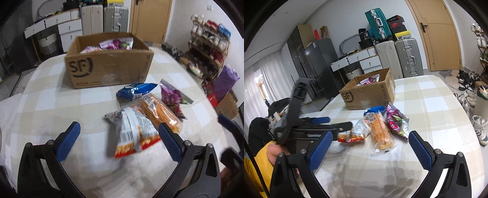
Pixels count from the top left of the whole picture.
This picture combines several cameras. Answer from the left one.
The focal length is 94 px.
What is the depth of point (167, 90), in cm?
21.3
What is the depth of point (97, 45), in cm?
31.4
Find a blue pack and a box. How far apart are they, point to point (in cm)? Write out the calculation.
Blue pack: at (136, 91), depth ≈ 22.0 cm
Box: at (106, 68), depth ≈ 23.2 cm
Offset in the image plane ≈ 9.3 cm
Depth offset = 23.2 − 22.0 = 1.2 cm
Distance = √(offset in the image plane² + depth offset²) = √(9.3² + 1.2²) = 9.4 cm
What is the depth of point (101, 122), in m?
0.205
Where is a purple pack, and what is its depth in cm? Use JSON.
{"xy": [172, 94], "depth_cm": 20.2}
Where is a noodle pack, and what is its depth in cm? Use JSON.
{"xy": [134, 134], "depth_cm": 14.3}
